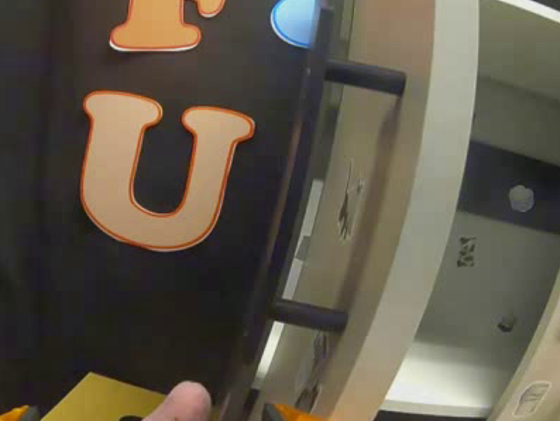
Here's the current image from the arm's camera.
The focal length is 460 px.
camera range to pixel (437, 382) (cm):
47
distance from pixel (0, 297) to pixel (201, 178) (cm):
48
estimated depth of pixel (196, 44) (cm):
74
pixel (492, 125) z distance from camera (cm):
66
